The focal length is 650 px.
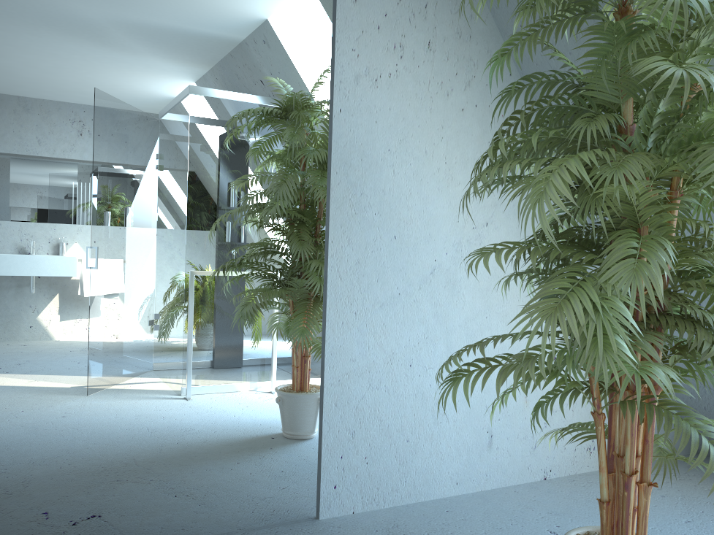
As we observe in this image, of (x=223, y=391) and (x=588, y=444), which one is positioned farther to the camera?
(x=588, y=444)

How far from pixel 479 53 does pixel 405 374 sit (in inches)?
53.8

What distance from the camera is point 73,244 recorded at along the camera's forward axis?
2.02 meters

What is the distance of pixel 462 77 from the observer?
2678 mm

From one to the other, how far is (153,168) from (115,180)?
0.13 m

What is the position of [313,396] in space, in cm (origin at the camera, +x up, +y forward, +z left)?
(-49, 243, 16)

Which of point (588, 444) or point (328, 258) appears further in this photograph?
point (588, 444)

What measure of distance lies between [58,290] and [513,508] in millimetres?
1899

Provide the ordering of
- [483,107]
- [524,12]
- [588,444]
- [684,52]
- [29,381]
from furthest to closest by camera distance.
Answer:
1. [588,444]
2. [483,107]
3. [29,381]
4. [524,12]
5. [684,52]

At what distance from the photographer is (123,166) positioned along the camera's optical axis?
6.83ft

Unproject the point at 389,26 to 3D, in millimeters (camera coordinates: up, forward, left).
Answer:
(932, 2510, -127)

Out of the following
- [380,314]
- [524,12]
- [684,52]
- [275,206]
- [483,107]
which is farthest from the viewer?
[483,107]

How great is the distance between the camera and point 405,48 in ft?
8.34

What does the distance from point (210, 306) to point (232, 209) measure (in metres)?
0.35

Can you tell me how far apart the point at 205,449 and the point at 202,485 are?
4.8 inches

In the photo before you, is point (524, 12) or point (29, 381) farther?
point (29, 381)

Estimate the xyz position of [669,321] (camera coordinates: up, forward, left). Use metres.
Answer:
(-0.13, 1.55, -0.74)

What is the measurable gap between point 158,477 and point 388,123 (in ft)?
5.02

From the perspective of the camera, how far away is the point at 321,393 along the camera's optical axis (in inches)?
96.1

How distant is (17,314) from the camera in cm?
195

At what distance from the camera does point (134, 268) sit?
211cm

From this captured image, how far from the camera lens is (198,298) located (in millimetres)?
2209

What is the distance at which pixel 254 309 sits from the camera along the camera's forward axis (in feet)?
7.57
